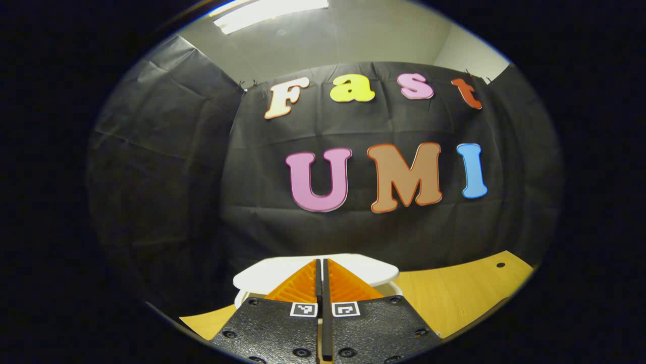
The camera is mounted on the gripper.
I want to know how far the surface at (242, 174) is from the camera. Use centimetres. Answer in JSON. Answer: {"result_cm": 77.9}
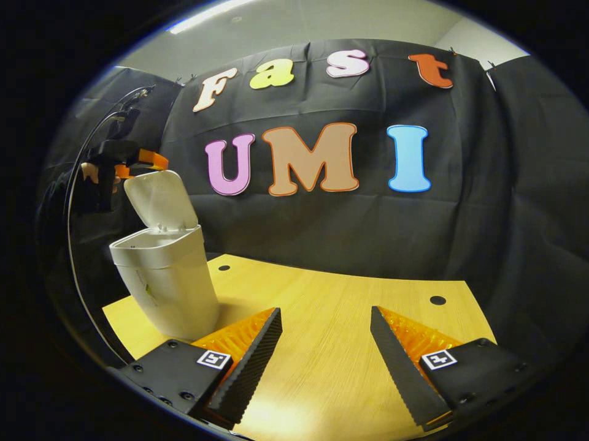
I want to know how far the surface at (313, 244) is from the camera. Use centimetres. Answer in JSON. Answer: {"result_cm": 79.7}
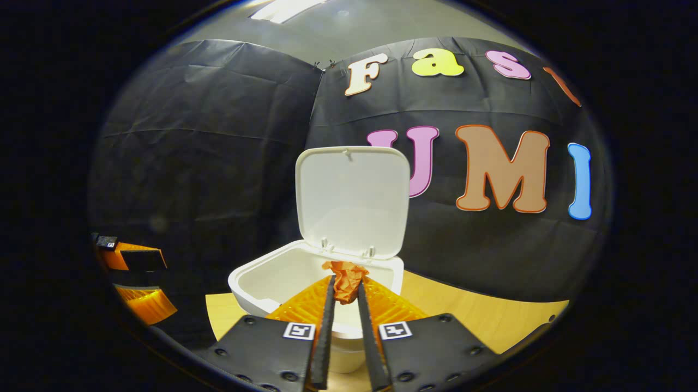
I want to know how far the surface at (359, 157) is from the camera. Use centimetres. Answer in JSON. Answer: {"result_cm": 24.5}
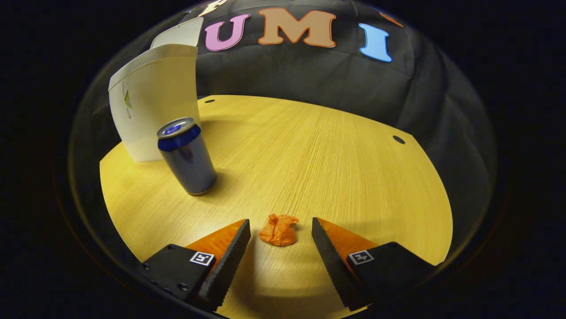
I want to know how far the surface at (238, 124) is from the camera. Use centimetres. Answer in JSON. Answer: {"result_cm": 37.2}
